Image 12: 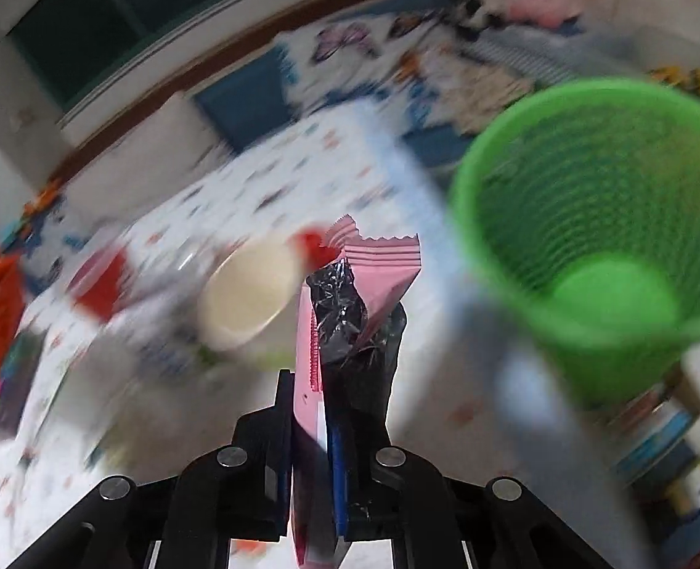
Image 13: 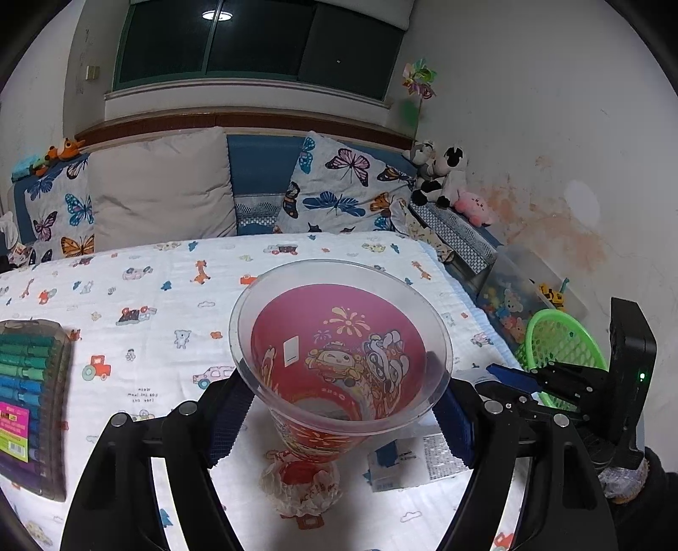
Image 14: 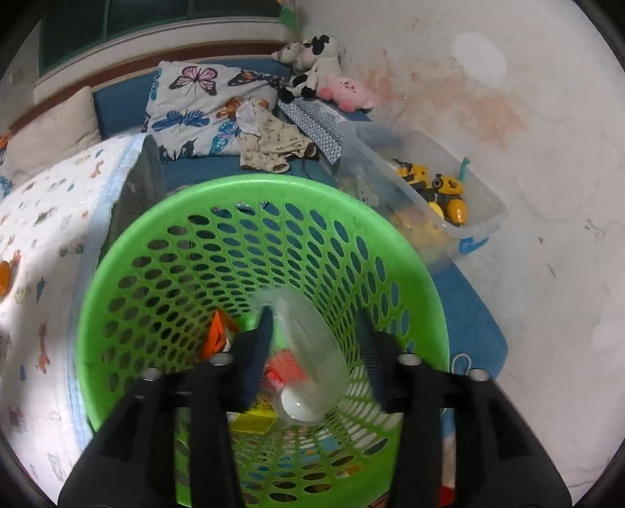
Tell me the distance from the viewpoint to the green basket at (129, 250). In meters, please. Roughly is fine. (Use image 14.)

0.16 m

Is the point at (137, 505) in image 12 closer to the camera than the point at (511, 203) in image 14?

yes

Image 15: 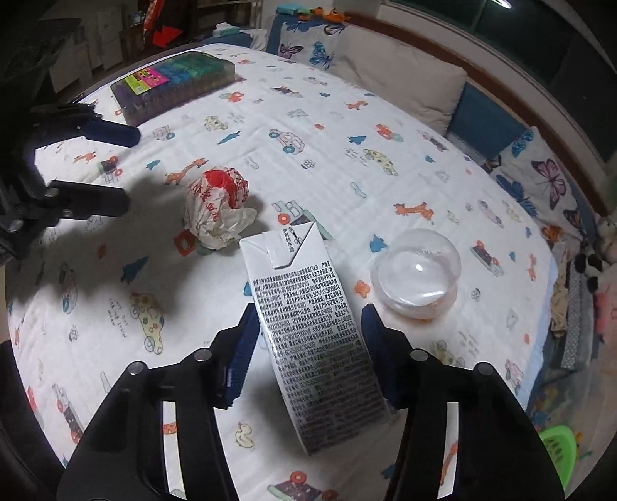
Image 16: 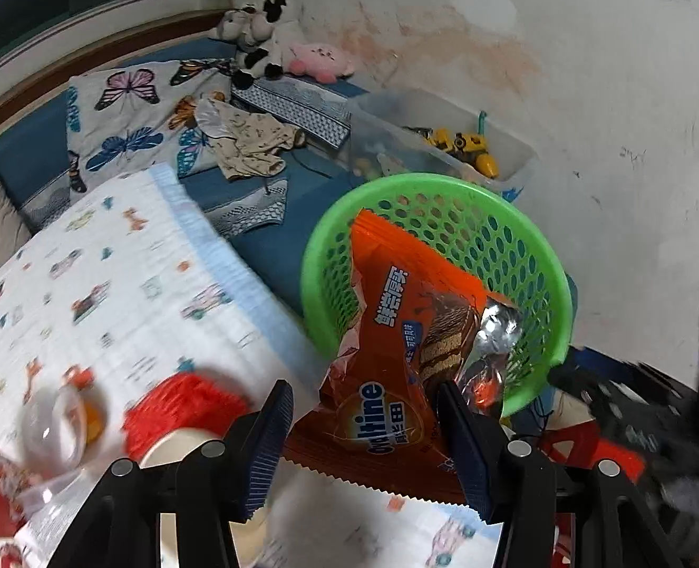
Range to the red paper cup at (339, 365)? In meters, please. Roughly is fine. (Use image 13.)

0.14 m

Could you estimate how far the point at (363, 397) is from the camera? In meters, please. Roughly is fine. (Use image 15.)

0.09 m

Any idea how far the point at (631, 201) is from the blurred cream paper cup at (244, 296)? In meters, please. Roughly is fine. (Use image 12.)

0.41 m

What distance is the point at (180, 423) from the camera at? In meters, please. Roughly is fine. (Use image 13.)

0.06 m

